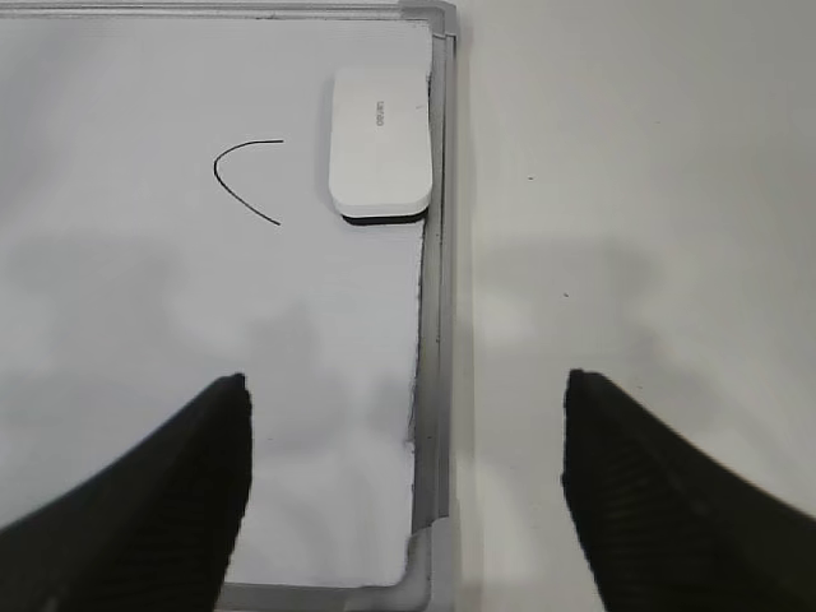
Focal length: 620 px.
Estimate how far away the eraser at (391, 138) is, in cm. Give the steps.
Real size ≈ 6.5 cm
Edges: (330, 138), (430, 138)
Size in pixels = 430 - 330 = 100 px
Distance = focal length · real size / size in pixels = 620 · 6.5 / 100 = 40.3 cm
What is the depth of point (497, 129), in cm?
45.8
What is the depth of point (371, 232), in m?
0.398
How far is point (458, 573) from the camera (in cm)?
29.4
